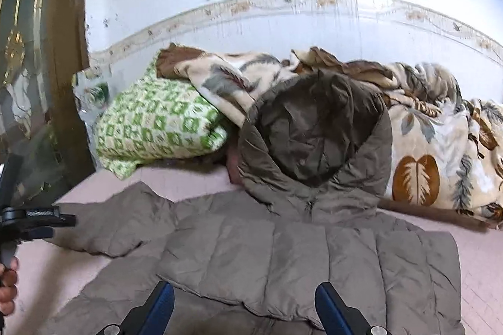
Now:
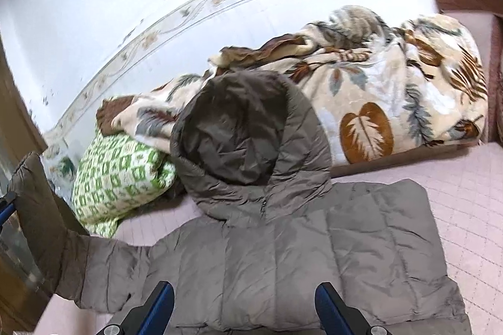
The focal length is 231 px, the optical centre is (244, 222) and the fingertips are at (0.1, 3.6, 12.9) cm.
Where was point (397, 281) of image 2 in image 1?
[429, 311]
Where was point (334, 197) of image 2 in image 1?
[380, 223]
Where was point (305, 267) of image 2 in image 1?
[357, 275]
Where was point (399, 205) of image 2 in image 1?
[438, 250]
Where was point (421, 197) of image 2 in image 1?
[454, 251]
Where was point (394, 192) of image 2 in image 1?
[436, 238]
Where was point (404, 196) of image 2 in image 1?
[442, 244]
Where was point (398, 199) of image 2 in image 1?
[438, 244]
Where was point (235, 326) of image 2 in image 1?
[276, 313]
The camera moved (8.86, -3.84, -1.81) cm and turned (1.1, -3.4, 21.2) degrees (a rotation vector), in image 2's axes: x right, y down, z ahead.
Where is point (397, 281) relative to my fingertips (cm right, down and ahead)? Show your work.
Same point in image 1: (429, 311)
Lens distortion: too large to triangulate
Depth ≈ 18.2 cm
Right of the camera ≈ 14.8 cm
Down from the camera ≈ 5.8 cm
From the fingertips = (right, down, depth) - fingertips = (14.8, 5.8, 18.2) - (0.1, 3.6, 12.9) = (14.7, 2.2, 5.3) cm
Between the fingers? no
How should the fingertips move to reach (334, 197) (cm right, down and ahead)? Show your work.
Same point in image 1: (380, 223)
Lens distortion: too large to triangulate
Depth ≈ 34.2 cm
Right of the camera ≈ 14.3 cm
Down from the camera ≈ -3.9 cm
From the fingertips = (right, down, depth) - fingertips = (14.3, -3.9, 34.2) - (0.1, 3.6, 12.9) = (14.2, -7.5, 21.3) cm
Between the fingers? no
